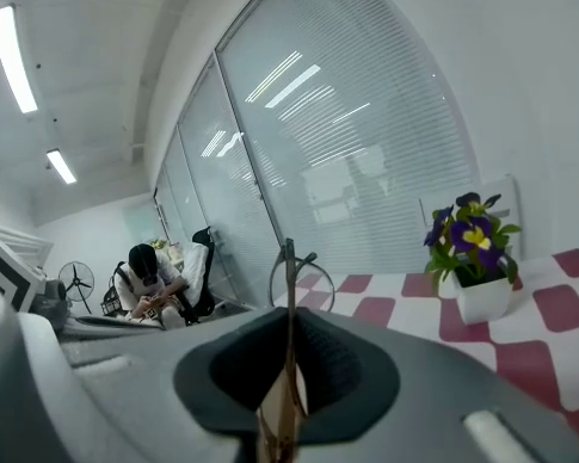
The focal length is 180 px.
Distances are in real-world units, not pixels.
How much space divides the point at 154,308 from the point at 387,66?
6.121ft

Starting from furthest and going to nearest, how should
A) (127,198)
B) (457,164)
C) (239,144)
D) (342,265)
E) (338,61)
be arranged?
(127,198) → (239,144) → (342,265) → (338,61) → (457,164)

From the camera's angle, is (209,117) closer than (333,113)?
No

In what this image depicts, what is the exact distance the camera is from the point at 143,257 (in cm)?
102.3

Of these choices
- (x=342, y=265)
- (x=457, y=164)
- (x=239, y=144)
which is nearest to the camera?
(x=457, y=164)

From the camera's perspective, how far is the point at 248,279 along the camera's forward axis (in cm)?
175.0

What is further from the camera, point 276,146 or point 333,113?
point 276,146

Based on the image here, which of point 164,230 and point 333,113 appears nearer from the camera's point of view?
point 333,113

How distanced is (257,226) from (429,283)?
46.55 inches

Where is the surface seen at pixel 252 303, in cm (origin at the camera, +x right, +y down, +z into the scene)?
(-40.2, 78.8, 188.8)

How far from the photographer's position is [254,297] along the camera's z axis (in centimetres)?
179.5

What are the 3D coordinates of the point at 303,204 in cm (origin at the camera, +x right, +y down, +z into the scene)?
(8.0, -14.9, 99.4)

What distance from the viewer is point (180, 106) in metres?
1.57

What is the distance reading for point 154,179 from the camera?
327.4cm

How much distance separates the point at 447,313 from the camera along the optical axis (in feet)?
0.62

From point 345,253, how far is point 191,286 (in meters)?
1.30

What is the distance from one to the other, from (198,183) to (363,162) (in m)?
1.74

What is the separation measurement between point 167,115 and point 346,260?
9.047 feet

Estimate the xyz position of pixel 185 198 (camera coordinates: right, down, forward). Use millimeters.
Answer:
(-1412, -435, 2241)

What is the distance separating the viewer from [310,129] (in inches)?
31.54

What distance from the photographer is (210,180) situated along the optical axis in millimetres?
1611

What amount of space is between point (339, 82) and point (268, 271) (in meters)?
1.33

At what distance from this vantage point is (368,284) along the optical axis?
35.2cm
